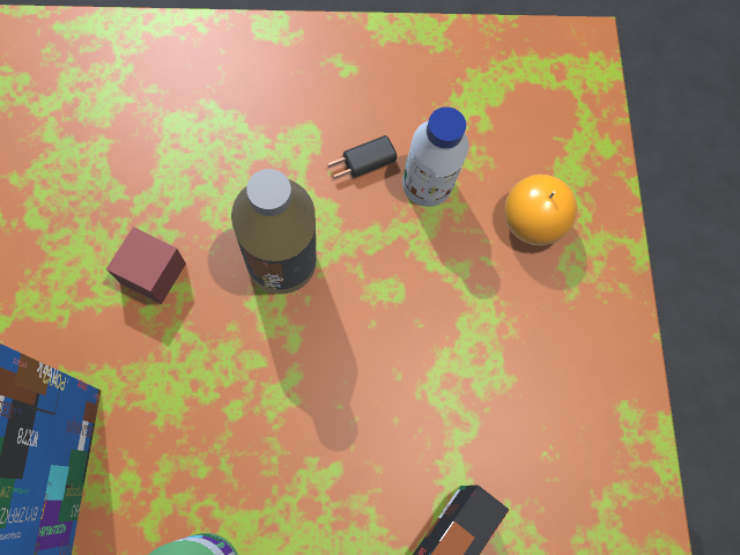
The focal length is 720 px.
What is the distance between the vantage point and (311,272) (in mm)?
624

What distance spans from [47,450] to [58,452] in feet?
0.07

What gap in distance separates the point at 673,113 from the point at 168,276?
1.51 metres

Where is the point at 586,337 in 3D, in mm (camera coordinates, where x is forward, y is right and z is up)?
(638, 193, -53)

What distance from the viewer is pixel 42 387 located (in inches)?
18.74

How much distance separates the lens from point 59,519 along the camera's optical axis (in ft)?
1.73

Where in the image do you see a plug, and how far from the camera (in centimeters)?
(367, 157), 65.8 centimeters

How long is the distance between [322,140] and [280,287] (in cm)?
15.6

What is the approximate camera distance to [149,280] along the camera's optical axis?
23.05 inches

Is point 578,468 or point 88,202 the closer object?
point 578,468

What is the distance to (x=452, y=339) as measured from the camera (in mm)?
630

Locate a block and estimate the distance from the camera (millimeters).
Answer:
(147, 265), 589 millimeters

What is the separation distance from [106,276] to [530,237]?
1.217 feet

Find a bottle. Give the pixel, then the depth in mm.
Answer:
(436, 157), 581 mm

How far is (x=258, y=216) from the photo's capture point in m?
0.51

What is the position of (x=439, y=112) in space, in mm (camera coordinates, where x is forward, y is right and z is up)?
(566, 55, 130)

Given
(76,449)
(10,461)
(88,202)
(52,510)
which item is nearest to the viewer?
(10,461)

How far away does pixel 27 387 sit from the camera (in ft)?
1.49

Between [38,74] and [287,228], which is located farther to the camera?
[38,74]

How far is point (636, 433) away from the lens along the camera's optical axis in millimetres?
616
